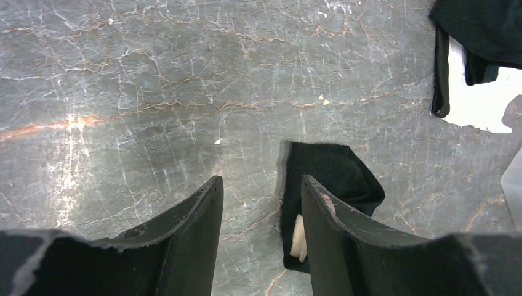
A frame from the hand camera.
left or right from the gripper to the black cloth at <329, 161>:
right
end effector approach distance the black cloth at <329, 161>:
6.6 cm
